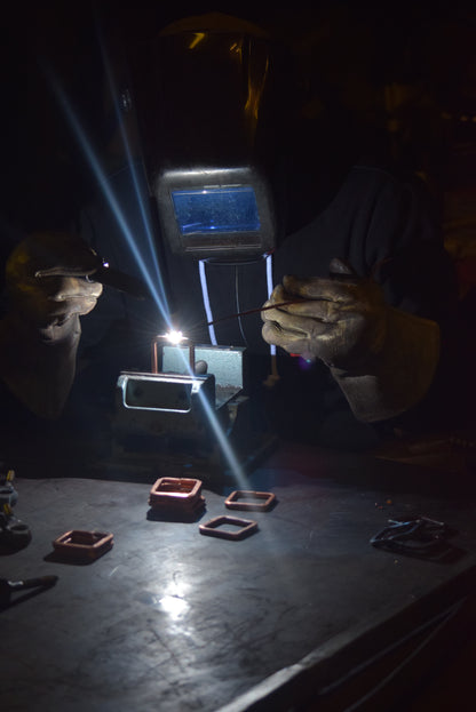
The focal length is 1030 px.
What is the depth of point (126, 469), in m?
1.295
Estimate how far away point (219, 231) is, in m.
1.325
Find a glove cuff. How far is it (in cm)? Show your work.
Position in the image: (394, 369)
Endpoints: (356, 416), (433, 321)
Apparent size = √((433 - 356)² + (416 - 321)²) = 122 px
Actual size ≈ 15.8 cm
Depth = focal length × actual size / apparent size = 1030 × 15.8 / 122 = 133.4 cm
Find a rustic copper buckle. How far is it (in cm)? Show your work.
Position in the image: (82, 544)
Endpoints: (53, 545), (112, 543)
Apparent size = √((112 - 53)² + (545 - 543)²) = 59 px
Actual size ≈ 6.3 cm
Depth = focal length × actual size / apparent size = 1030 × 6.3 / 59 = 110.0 cm
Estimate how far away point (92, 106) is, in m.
1.721
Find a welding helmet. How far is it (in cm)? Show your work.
Position in the image: (212, 136)
Endpoints: (198, 17), (228, 260)
Apparent size = √((228 - 198)² + (260 - 17)²) = 245 px
Actual size ≈ 30.2 cm
Depth = focal length × actual size / apparent size = 1030 × 30.2 / 245 = 127.0 cm
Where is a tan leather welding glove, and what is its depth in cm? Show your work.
Position in the image: (356, 341)
Endpoints: (276, 288), (427, 386)
Apparent size = √((427 - 276)² + (386 - 288)²) = 180 px
Actual size ≈ 22.5 cm
Depth = focal length × actual size / apparent size = 1030 × 22.5 / 180 = 128.8 cm
